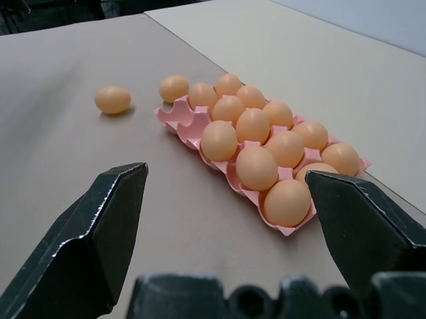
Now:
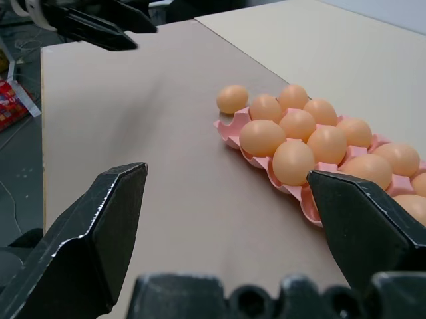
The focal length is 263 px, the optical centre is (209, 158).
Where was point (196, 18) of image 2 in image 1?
[145, 13]
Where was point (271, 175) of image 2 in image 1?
[204, 154]
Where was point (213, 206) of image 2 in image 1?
[151, 186]
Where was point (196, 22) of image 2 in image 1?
[145, 16]
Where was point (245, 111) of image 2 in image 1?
[184, 99]
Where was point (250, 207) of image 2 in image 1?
[186, 185]
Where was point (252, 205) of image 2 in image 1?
[188, 183]
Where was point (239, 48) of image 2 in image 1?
[186, 41]
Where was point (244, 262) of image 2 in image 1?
[177, 233]
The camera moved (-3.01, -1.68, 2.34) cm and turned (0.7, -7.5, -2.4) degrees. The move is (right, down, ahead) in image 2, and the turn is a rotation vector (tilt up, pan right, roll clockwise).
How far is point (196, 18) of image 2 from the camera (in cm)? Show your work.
Match in image 1: (145, 13)
Lens distortion: small
Without the rotation = (145, 13) rotated by (-0.7, 7.5, 2.4) degrees = (187, 18)
Disparity in x = 187 − 196 = -9 px, too small to triangulate
Depth by eye ≈ 75.5 cm
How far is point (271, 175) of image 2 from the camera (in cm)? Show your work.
Match in image 1: (204, 154)
Lens distortion: small
Without the rotation = (204, 154) rotated by (-0.7, 7.5, 2.4) degrees = (239, 158)
Disparity in x = 239 − 271 = -32 px
Pixels from centre = 239 − 209 = 30 px
Depth = (focal length × move right − pixels from centre × move ahead) / disparity = (263 × (-3.01) − 30 × 2.34) / (-32) = (-791.63 − 70.2) / (-32) = -861.83 / (-32) = 26.9 cm
